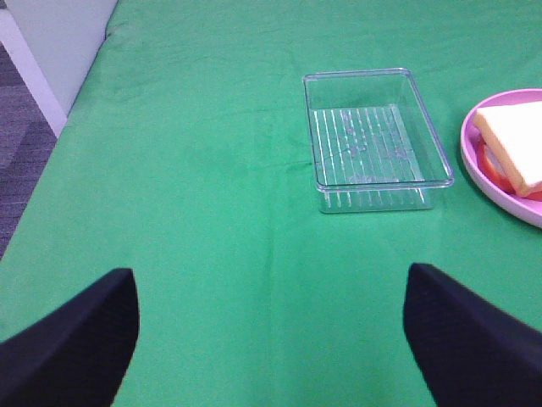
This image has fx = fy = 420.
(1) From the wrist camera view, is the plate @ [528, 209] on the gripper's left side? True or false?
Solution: False
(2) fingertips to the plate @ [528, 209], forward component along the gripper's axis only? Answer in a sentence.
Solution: The approach depth from the fingertips to the plate @ [528, 209] is about 264 millimeters.
